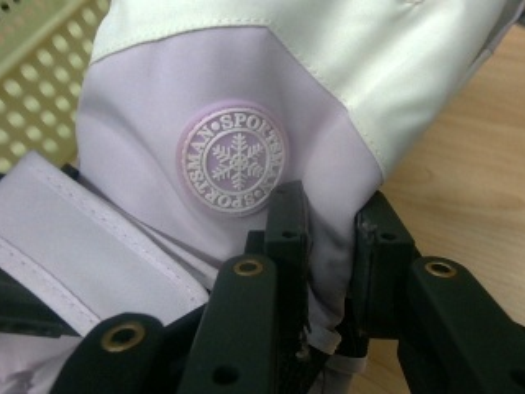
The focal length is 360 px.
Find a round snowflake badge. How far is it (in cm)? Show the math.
Location: (232, 161)
Opposite edges: (196, 194), (271, 120)
Span in the image = √((271 − 196)² + (194 − 120)²) = 105 px
True span ≈ 2.5 cm
Distance from the camera = focal length × true span / span in the image = 360 × 2.5 / 105 = 8.6 cm
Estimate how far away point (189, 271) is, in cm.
8.1
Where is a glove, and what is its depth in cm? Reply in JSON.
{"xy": [309, 50], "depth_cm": 8.0}
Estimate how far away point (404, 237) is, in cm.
7.7
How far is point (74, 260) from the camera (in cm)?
7.9
